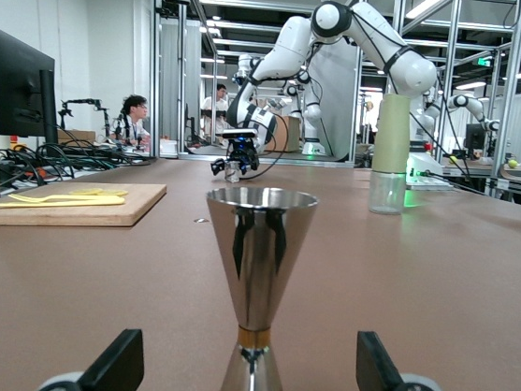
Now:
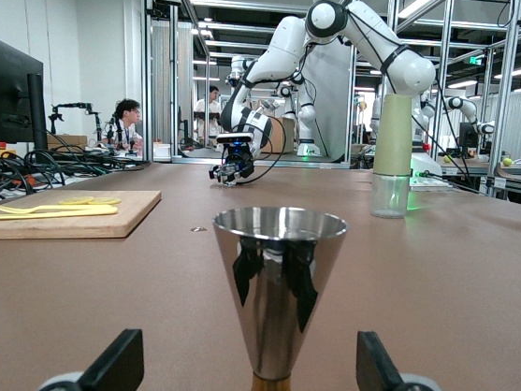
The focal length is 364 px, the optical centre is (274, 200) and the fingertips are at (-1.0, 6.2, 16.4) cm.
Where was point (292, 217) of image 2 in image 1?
[274, 195]
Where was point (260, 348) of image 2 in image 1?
[247, 302]
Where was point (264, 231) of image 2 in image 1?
[251, 206]
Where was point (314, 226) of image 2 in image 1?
[292, 201]
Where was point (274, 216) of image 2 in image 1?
[259, 194]
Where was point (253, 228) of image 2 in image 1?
[240, 201]
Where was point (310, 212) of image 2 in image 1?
[289, 192]
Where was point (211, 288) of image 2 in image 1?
[210, 272]
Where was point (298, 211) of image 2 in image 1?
[279, 191]
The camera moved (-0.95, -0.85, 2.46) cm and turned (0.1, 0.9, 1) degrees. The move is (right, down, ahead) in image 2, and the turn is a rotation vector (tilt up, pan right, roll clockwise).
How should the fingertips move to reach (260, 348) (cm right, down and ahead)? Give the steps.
Match in image 1: (247, 302)
Lens distortion: small
With the camera's turn undone = (247, 302) rotated by (-0.1, -0.9, -1) degrees = (243, 303)
Shift in y = 303 - 348 = -45 px
Pixels from centre = 303 - 200 = 103 px
Depth = (focal length · move down - pixels from centre · move ahead) / shift = (364 · (-0.85) - 103 · 2.46) / (-45) = (-309.4 - 253.38) / (-45) = -562.78 / (-45) = 12.5 cm
Right of the camera = (x - centre x) · depth / focal length = (260 - 274) · 12.5 / 364 = -0.5 cm
Down from the camera = (y - centre y) · depth / focal length = (348 - 200) · 12.5 / 364 = 5.1 cm
From the fingertips = (right, down, depth) - fingertips = (-0.5, 5.1, 12.5) - (-1.0, 6.2, 16.4) = (0.5, -1.1, -3.9) cm
Between the fingers? maybe
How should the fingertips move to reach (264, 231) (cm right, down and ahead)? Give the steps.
Match in image 1: (251, 206)
Lens distortion: small
With the camera's turn undone = (251, 206) rotated by (-0.1, -0.9, -1) degrees = (245, 207)
Shift in y = 207 - 231 = -24 px
Pixels from centre = 207 - 200 = 7 px
Depth = (focal length · move down - pixels from centre · move ahead) / shift = (364 · (-0.85) - 7 · 2.46) / (-24) = (-309.4 - 17.22) / (-24) = -326.62 / (-24) = 13.6 cm
Right of the camera = (x - centre x) · depth / focal length = (264 - 274) · 13.6 / 364 = -0.4 cm
Down from the camera = (y - centre y) · depth / focal length = (231 - 200) · 13.6 / 364 = 1.2 cm
From the fingertips = (right, down, depth) - fingertips = (-0.4, 1.2, 13.6) - (-1.0, 6.2, 16.4) = (0.6, -5.0, -2.8) cm
Between the fingers? no
